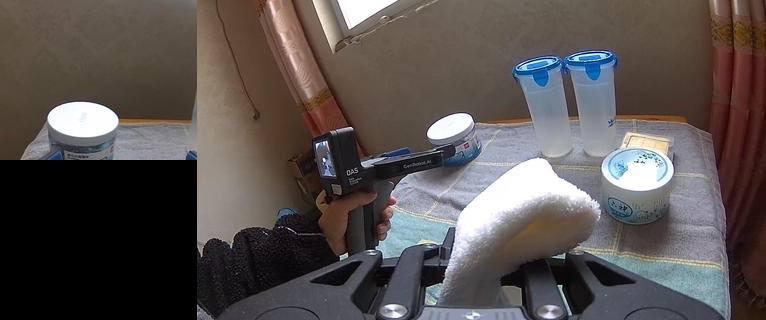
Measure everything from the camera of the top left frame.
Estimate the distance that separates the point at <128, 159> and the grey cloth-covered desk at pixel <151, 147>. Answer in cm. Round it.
Around 6 cm.

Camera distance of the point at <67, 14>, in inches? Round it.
I'd say 23 in.

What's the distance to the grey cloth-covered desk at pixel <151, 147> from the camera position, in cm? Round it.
I'd say 31 cm.

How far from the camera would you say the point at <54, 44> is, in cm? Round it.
Close to 60 cm.

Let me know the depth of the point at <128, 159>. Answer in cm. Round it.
Somewhere near 28 cm.

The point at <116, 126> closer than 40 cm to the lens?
yes

